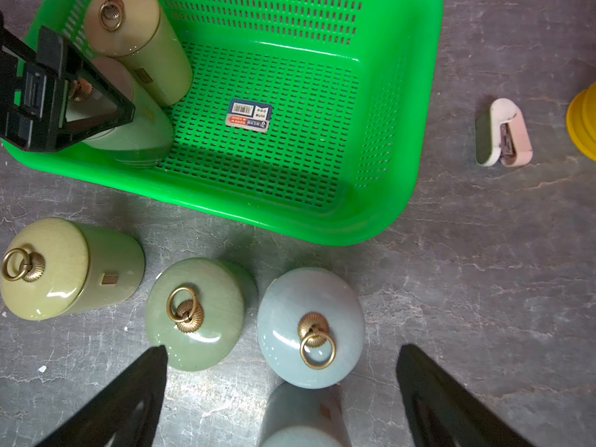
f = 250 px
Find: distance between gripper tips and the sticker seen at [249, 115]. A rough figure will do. Approx. 28 cm.
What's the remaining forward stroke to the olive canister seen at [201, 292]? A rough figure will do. Approx. 9 cm.
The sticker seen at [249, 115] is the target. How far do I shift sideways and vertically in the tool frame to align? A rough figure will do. 4 cm left / 6 cm up.
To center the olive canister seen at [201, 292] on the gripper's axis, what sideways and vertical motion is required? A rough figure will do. 6 cm left / 4 cm down.
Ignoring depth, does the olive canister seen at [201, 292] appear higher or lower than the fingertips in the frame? Higher.
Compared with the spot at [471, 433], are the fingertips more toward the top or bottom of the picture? Top.
